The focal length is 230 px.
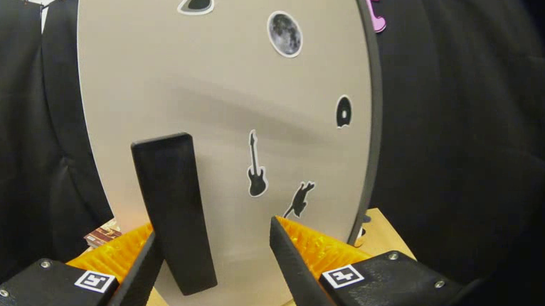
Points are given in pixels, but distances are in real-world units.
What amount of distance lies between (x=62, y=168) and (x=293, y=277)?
1085 millimetres

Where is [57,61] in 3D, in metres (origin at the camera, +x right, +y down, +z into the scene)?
(-0.918, -0.443, 0.610)

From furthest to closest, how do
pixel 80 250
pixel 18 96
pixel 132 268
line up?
pixel 80 250, pixel 18 96, pixel 132 268

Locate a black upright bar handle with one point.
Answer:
[173,209]

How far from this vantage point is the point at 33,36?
488mm

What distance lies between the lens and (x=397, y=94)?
824mm

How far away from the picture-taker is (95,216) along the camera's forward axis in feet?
2.779

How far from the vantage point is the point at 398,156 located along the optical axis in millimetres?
906

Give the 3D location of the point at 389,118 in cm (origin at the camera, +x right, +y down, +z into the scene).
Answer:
(48.7, -14.2, 86.3)

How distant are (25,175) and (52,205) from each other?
19.9 cm

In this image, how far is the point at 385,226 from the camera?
2.486ft

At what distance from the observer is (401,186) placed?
94.3 centimetres

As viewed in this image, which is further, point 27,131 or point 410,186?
point 410,186

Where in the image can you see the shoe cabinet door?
(219, 74)

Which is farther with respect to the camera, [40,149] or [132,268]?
[40,149]

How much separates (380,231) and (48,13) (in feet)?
6.018

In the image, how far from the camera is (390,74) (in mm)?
803

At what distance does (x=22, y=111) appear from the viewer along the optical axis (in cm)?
51.4

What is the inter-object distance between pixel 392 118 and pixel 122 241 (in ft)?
3.203
